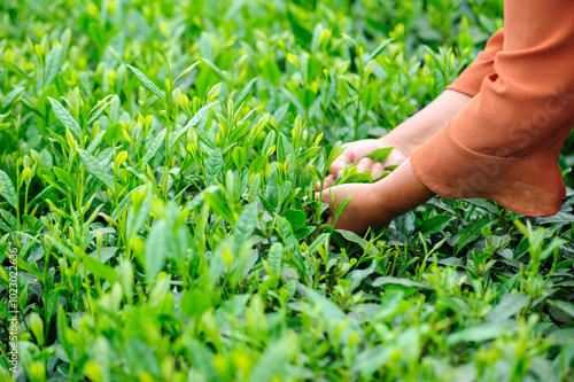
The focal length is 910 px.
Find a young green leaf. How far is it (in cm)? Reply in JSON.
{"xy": [66, 118], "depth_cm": 129.4}
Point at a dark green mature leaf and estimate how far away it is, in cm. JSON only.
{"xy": [400, 282], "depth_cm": 114.5}
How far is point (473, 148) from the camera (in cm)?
120.0
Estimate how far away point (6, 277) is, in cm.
122.7
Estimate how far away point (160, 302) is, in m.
1.067
